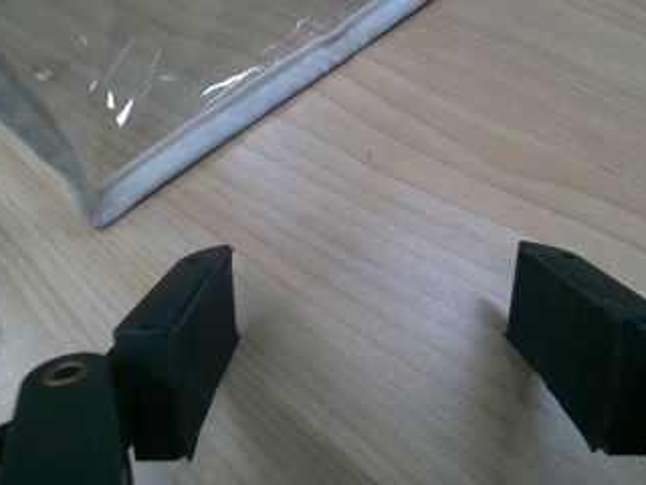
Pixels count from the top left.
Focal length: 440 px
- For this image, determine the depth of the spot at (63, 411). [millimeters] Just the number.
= 53
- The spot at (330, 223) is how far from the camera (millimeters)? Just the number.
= 123
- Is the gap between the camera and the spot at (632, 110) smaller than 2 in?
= no
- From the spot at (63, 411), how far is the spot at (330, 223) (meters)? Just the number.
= 0.081
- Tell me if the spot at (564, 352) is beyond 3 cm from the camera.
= yes
